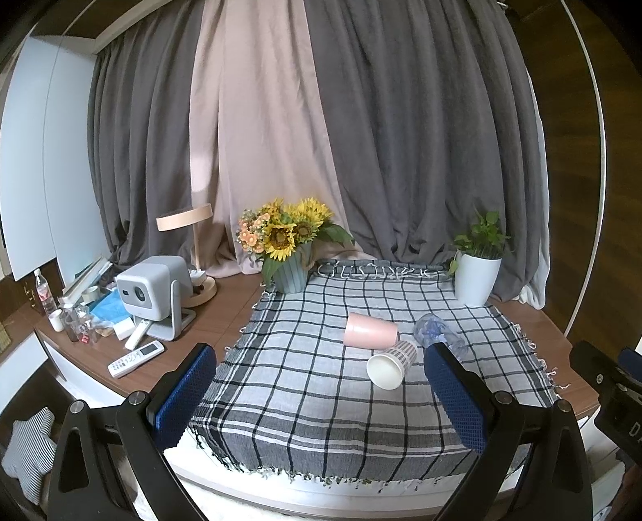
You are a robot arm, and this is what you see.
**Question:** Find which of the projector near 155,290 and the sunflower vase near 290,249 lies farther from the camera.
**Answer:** the sunflower vase

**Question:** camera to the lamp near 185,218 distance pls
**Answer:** 23.8 inches

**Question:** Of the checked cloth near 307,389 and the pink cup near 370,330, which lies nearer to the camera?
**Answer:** the checked cloth

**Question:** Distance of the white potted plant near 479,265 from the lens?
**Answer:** 22.6 inches

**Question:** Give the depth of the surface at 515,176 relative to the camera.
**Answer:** 20.6 inches

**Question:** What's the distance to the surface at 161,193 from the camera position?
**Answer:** 30.1 inches

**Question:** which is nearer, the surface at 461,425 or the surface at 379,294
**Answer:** the surface at 461,425

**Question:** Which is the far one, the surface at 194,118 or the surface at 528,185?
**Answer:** the surface at 194,118

